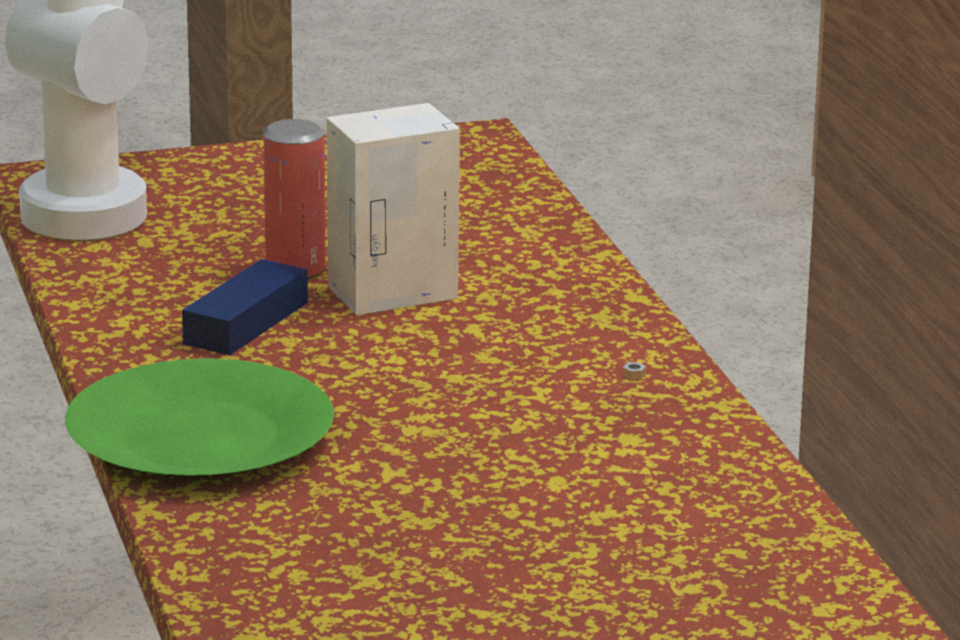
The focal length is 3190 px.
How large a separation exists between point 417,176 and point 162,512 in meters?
0.447

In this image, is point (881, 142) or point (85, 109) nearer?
point (85, 109)

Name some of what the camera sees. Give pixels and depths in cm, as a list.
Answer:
- block (244, 307): 265.8 cm
- box (393, 208): 269.8 cm

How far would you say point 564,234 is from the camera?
2.895m

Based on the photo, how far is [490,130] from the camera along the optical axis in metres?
3.138

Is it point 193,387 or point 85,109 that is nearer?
point 193,387

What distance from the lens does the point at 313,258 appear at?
9.136ft

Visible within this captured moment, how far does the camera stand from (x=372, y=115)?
107.05 inches

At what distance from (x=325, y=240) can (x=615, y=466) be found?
450mm

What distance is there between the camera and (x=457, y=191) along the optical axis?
271.7 cm

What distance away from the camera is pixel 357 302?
2.719m

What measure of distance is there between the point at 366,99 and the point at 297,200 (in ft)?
7.750

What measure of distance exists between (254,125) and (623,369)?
1638 millimetres

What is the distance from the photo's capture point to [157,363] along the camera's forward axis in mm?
2581

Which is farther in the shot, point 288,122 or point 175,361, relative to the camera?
point 288,122

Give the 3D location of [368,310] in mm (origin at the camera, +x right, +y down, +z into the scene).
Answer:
(-95, -8, 2726)

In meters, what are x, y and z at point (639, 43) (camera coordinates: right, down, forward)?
(0.269, -0.465, 5.372)

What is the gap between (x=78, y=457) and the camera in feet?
12.866
